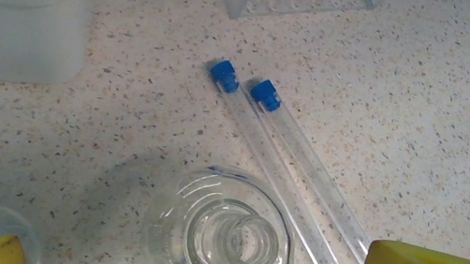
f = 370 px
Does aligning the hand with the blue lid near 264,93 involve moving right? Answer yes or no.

yes

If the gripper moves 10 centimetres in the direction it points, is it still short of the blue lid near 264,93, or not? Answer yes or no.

yes

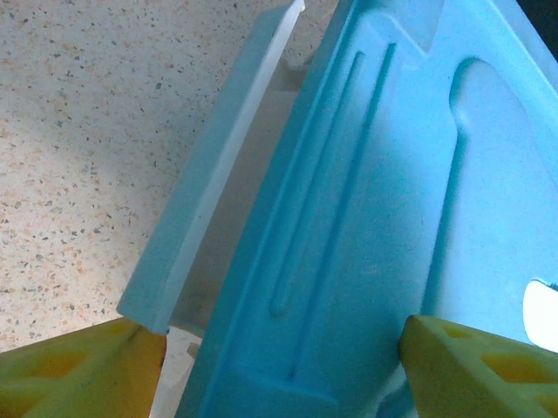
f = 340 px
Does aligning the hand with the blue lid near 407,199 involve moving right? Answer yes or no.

yes

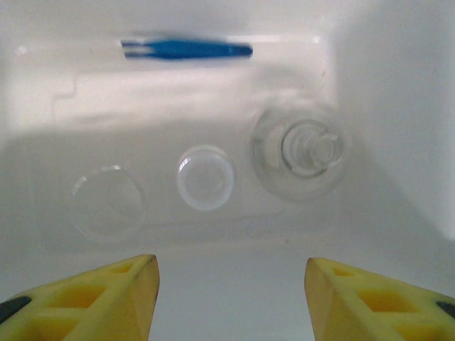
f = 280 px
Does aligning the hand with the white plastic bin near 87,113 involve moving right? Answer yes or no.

no

